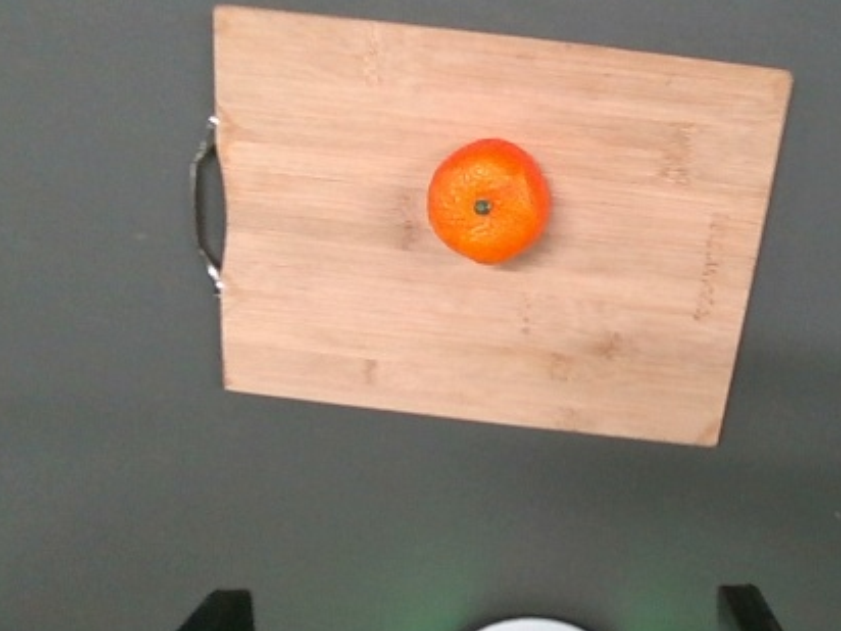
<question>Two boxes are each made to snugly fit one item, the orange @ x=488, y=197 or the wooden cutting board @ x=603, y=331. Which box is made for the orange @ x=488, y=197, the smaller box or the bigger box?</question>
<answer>the smaller box</answer>
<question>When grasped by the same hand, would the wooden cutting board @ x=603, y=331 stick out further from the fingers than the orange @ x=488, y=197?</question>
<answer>yes</answer>
